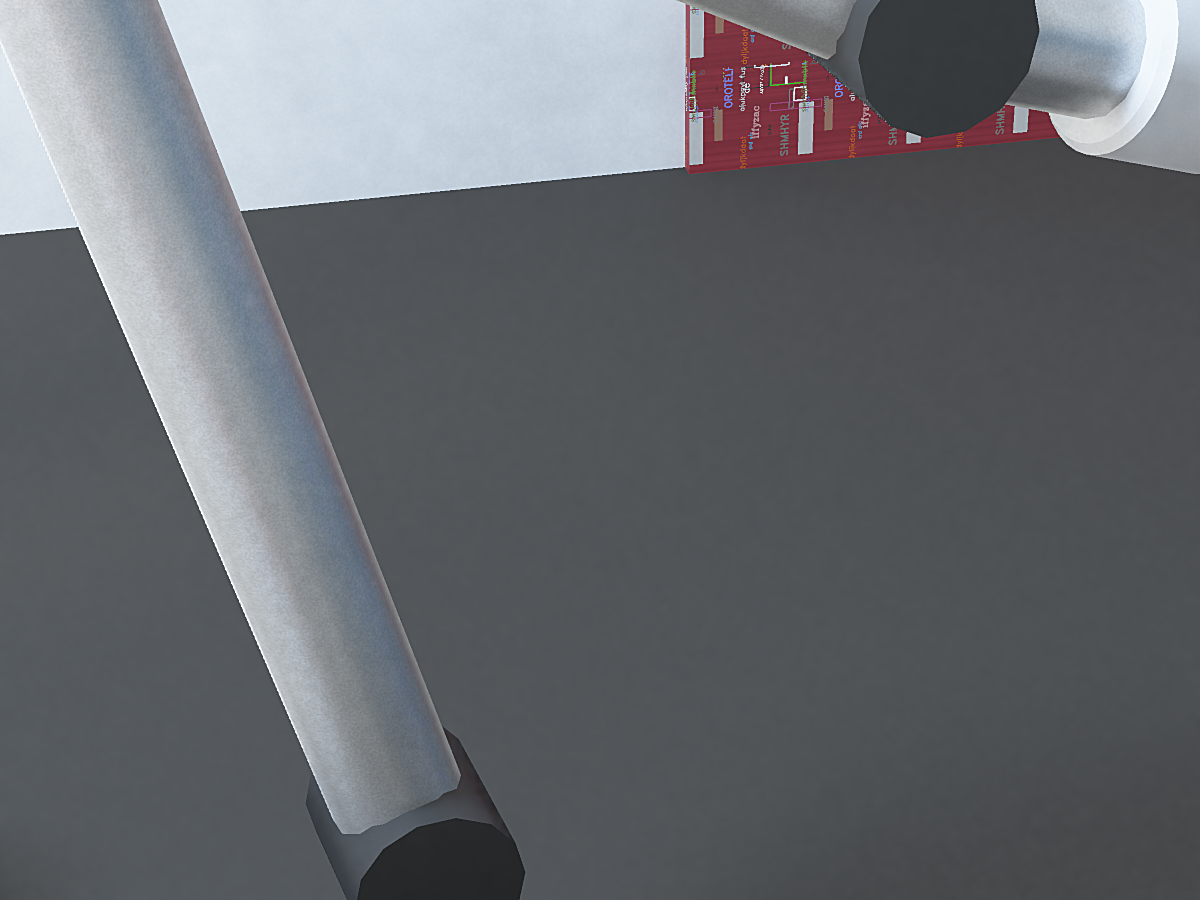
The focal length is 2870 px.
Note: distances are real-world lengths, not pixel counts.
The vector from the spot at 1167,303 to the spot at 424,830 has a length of 0.728 metres.
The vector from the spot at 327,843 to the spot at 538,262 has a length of 0.671 metres.
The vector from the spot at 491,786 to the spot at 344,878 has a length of 0.241 metres.
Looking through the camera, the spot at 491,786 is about 1.120 metres away.
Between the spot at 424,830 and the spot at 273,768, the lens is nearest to the spot at 424,830.
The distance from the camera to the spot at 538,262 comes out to 1.529 metres.
